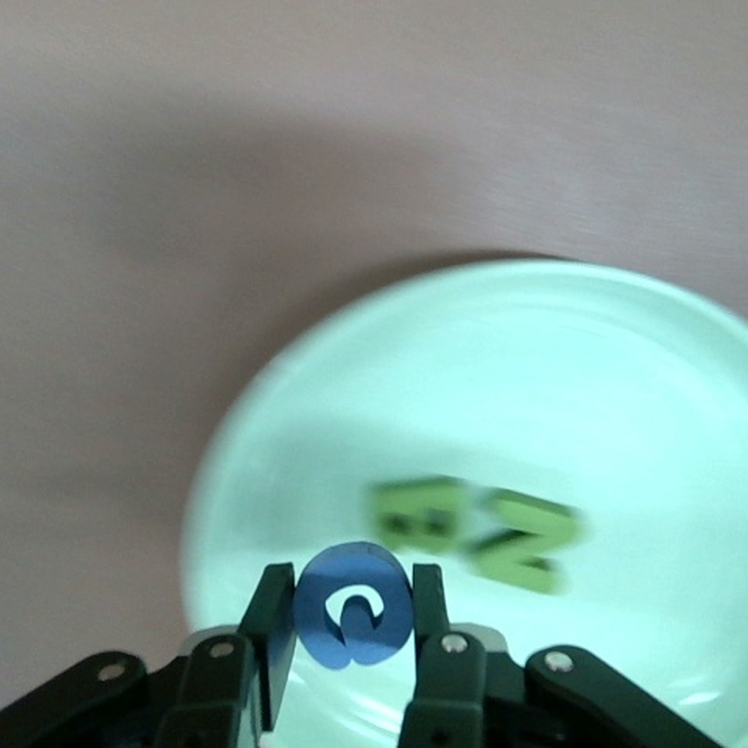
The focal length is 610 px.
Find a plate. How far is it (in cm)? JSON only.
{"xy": [670, 390], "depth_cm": 18.2}
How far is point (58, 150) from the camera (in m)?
0.170
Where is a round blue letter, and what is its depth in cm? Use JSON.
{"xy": [351, 603], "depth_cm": 15.0}
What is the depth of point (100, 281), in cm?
18.0
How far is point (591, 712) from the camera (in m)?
0.095
